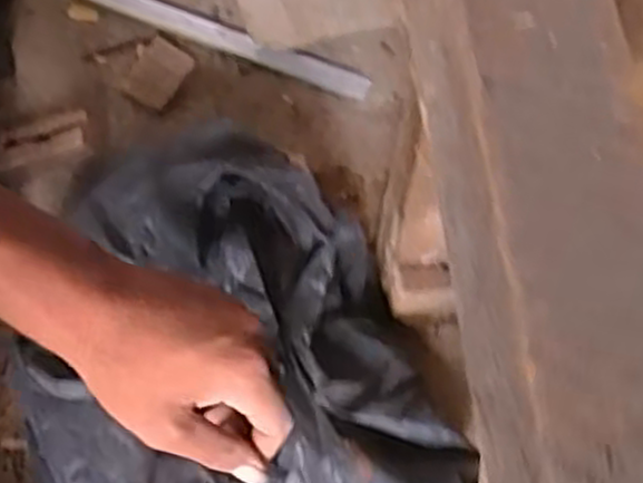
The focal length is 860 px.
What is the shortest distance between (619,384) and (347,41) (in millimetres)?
530

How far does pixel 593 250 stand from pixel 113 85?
1.699 ft

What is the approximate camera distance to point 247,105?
648 millimetres

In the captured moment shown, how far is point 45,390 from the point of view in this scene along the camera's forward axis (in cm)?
47.1

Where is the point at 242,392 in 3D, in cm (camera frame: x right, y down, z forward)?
(-3.7, 7.0, 39.4)

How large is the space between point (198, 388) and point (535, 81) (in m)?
0.239

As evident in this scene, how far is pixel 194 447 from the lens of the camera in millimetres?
405

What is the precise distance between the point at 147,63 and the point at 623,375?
534mm

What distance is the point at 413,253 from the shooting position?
482 mm

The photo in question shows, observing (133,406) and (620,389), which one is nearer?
(620,389)

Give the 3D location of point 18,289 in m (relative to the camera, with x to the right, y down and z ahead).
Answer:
(-0.127, 0.020, 0.360)

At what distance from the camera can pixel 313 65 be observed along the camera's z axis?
662 millimetres

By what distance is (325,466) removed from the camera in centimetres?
46.1

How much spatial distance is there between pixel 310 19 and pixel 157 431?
15.14 inches

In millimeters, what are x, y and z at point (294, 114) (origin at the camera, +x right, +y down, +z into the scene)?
(-20, -93, 646)

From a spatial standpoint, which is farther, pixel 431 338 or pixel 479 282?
pixel 431 338

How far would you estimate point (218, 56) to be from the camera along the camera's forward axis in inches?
25.91

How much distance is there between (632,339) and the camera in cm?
17.1

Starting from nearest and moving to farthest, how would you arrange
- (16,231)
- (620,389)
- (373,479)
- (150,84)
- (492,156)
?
(620,389)
(492,156)
(16,231)
(373,479)
(150,84)

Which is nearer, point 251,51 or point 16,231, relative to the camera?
point 16,231

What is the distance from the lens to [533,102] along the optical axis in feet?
0.633

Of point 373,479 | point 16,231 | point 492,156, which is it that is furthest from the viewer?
point 373,479

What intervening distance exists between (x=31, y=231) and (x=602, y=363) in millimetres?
275
